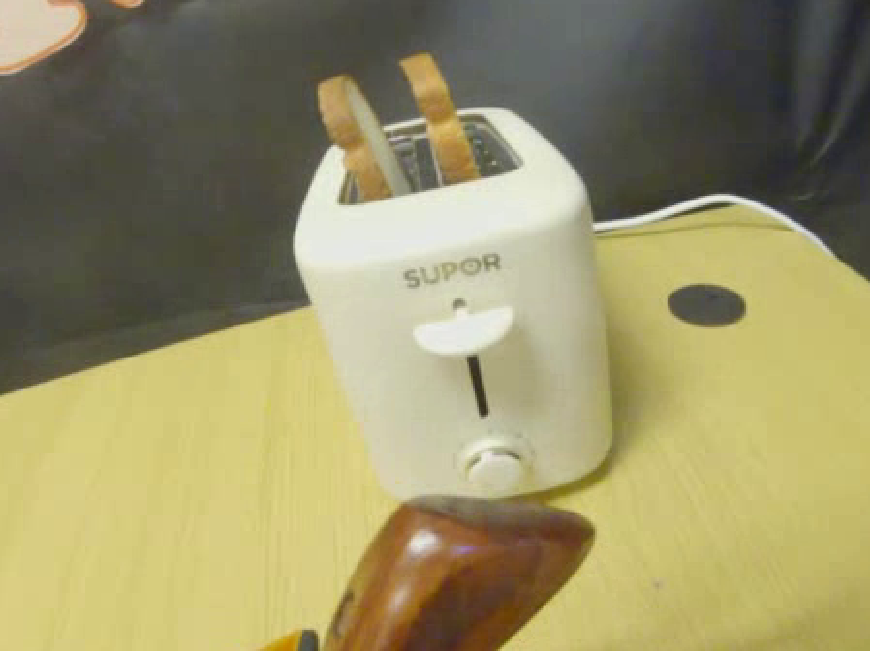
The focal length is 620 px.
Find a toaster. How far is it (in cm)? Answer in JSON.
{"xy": [462, 318], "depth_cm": 23.8}
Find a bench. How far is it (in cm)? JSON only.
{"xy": [869, 512], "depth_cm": 22.3}
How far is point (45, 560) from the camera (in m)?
0.363
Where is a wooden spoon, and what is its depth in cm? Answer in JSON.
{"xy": [413, 648], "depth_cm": 8.0}
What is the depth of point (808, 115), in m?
0.436
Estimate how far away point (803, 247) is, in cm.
40.9
